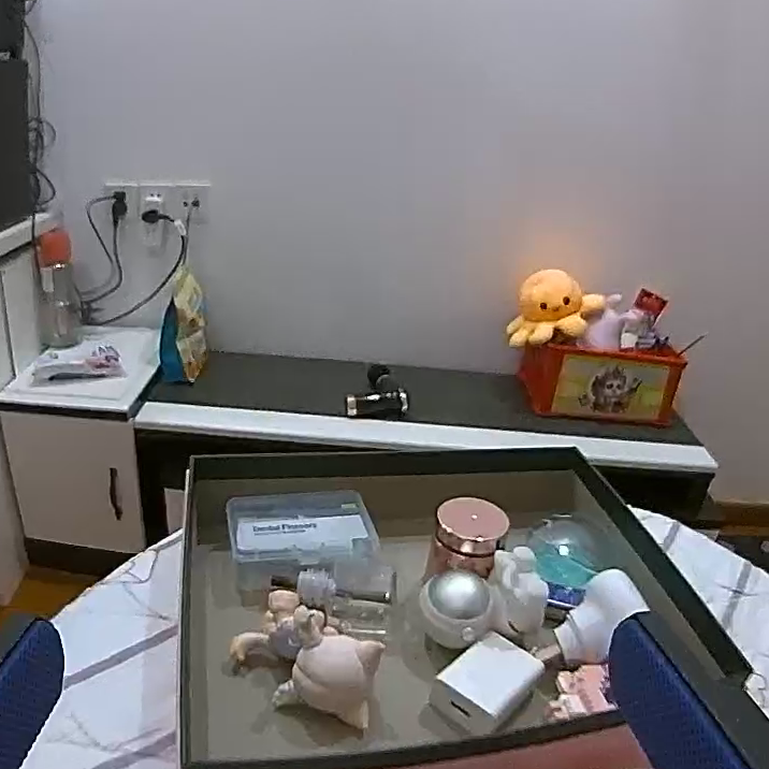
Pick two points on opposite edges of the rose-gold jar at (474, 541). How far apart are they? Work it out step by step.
Real size ~ 3.9 cm
Edges: (434, 534), (500, 546)
Size in the image = sqrt((500 - 434)**2 + (546 - 534)**2) = 67 px
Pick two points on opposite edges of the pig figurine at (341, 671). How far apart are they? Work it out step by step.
Real size ~ 3.8 cm
Edges: (295, 660), (371, 679)
Size in the image = sqrt((371 - 295)**2 + (679 - 660)**2) = 78 px
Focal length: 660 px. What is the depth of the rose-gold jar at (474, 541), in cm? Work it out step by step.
Distance from the camera = focal length * real size / size in the image = 660 * 3.9 / 67 = 38.4 cm
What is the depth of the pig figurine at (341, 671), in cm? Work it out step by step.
Distance from the camera = focal length * real size / size in the image = 660 * 3.8 / 78 = 32.2 cm
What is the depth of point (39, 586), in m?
1.343
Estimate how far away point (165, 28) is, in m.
1.207
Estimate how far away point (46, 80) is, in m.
1.257
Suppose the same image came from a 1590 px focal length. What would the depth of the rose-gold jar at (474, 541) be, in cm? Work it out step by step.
Distance from the camera = focal length * real size / size in the image = 1590 * 3.9 / 67 = 92.6 cm
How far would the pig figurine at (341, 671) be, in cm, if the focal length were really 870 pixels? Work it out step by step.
Distance from the camera = focal length * real size / size in the image = 870 * 3.8 / 78 = 42.4 cm
